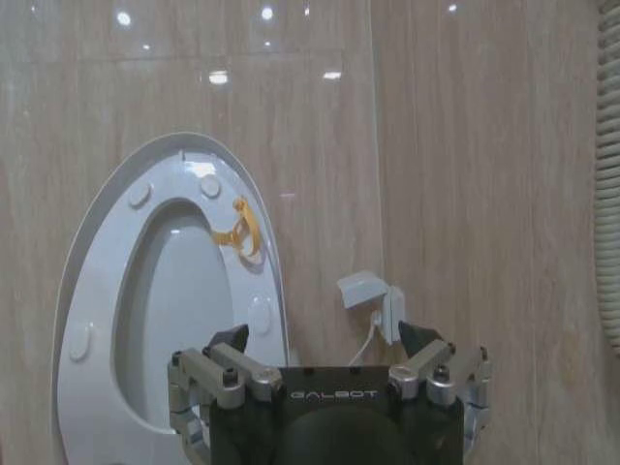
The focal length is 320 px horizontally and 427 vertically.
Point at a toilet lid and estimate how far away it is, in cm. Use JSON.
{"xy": [172, 263], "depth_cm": 59.0}
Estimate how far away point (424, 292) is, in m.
0.65
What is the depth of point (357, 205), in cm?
89.5
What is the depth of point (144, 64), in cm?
81.9
